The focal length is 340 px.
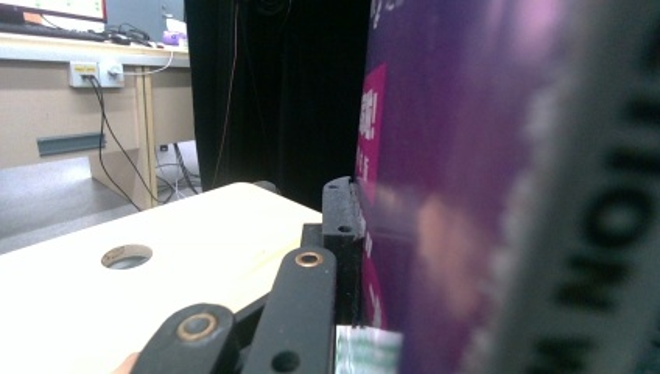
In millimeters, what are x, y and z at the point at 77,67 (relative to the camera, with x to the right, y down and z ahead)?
(-894, -419, 1178)

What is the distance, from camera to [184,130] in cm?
162.0

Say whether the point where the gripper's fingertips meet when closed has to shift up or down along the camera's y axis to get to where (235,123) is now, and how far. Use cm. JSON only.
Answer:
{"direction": "up", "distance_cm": 28.0}

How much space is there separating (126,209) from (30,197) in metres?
0.449

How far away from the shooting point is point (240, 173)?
5.232ft

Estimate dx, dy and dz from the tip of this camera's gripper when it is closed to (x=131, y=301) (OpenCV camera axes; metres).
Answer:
(-0.195, 0.099, 0.198)

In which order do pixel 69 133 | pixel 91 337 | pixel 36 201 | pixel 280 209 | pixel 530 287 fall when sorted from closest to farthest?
pixel 530 287
pixel 91 337
pixel 280 209
pixel 69 133
pixel 36 201

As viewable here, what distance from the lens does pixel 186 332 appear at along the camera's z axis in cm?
6.2

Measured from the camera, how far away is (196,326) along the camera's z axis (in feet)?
0.209

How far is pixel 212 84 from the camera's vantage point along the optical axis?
4.437 feet

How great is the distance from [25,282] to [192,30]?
115.0cm

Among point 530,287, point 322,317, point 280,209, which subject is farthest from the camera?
point 280,209

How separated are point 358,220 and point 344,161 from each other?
1.362 meters

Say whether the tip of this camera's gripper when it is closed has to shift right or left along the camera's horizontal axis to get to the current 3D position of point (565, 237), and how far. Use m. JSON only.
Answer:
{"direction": "right", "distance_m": 0.018}

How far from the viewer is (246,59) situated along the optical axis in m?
1.371

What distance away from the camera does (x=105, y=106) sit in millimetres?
1305

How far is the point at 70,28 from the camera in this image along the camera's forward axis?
1462 millimetres

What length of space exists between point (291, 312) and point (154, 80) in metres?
1.628

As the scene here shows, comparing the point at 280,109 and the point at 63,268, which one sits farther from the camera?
the point at 280,109

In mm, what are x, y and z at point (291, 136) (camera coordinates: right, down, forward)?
(-184, -237, 1590)

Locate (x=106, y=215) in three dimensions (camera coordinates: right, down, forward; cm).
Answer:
(-102.2, 13.2, 152.7)

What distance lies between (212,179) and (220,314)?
1.528 metres

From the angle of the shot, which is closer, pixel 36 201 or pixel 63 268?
pixel 63 268

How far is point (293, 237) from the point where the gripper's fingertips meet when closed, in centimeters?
35.2

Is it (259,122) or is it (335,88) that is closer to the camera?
(335,88)

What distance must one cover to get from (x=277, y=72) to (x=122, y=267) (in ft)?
4.275

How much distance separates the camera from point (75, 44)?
118.8 cm
